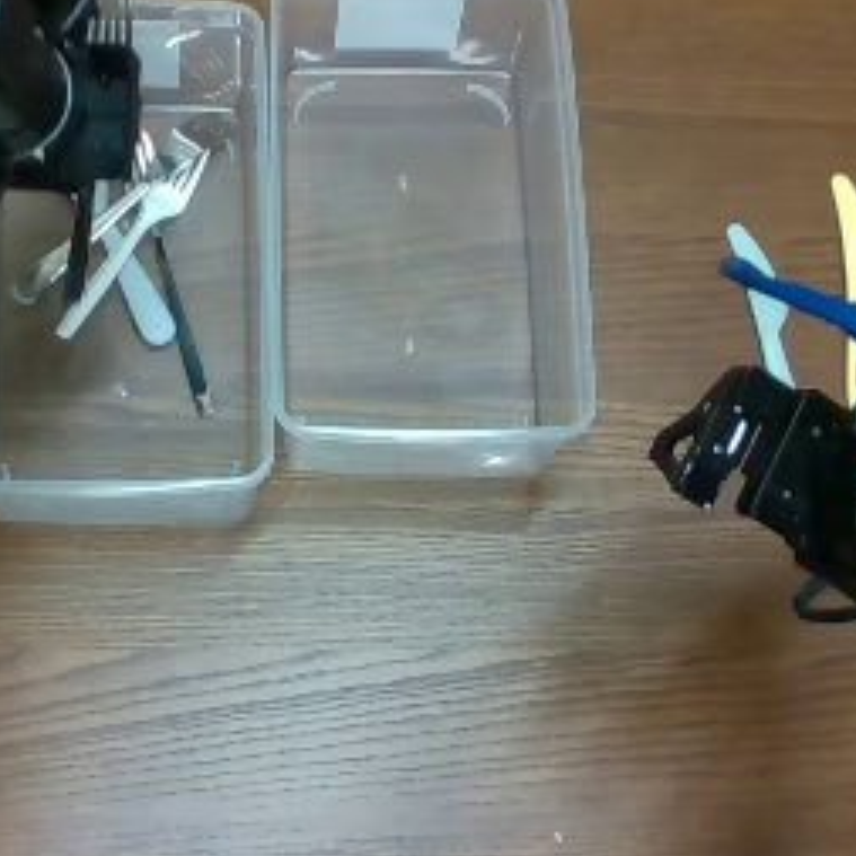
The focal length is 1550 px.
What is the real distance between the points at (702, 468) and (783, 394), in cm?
5.0
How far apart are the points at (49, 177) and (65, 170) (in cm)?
2.6
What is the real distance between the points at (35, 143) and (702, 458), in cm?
33.8
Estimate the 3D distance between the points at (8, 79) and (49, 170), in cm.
12.5
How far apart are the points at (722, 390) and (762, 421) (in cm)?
2.3
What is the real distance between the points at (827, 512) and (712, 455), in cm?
5.5
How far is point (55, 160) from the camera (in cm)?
73.8
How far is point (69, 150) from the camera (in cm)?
73.7
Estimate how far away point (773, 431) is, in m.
0.701
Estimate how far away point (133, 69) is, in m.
0.735
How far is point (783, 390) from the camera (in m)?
0.706
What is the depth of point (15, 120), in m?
0.686
